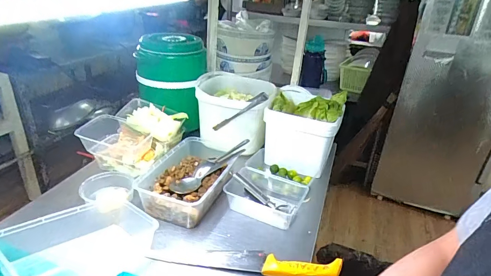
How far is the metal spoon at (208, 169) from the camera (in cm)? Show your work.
Edge pixels: (174, 192), (249, 139)
Real size across the line of sight ≈ 22.2 cm
Size in the image = √((249 − 174)² + (192 − 139)²) = 92 px
Focal length ≈ 330 px
Distance = focal length × real size ÷ size in the image = 330 × 22.2 ÷ 92 = 79.6 cm
